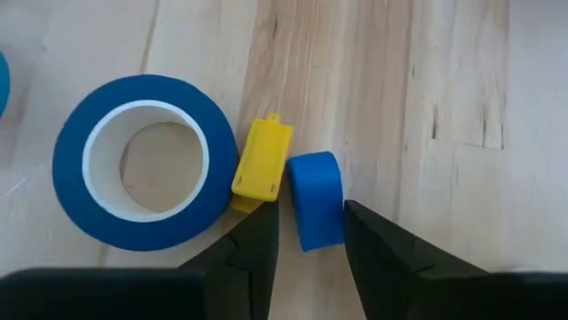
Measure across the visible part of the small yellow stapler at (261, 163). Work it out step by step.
Real size ~ 1.6 cm
Edges: (240, 157), (283, 169)
Apparent size = sqrt((283 - 240)**2 + (169 - 157)**2) = 45 px
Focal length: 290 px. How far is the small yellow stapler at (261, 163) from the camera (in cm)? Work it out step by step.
Distance = focal length * real size / apparent size = 290 * 1.6 / 45 = 10.3 cm
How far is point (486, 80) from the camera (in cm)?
14.6
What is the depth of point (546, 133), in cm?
14.6
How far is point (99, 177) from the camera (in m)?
0.103
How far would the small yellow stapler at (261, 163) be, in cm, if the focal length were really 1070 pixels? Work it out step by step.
Distance = focal length * real size / apparent size = 1070 * 1.6 / 45 = 38.0 cm
